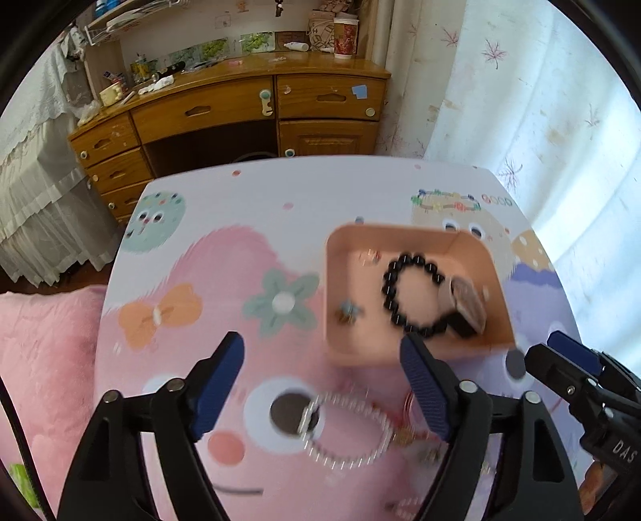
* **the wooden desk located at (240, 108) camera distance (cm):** 60.6
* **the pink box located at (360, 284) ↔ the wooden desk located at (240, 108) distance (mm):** 687
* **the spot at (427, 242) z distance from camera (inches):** 9.7
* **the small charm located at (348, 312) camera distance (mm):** 218
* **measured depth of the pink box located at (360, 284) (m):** 0.246
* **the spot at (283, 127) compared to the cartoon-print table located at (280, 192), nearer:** cartoon-print table located at (280, 192)
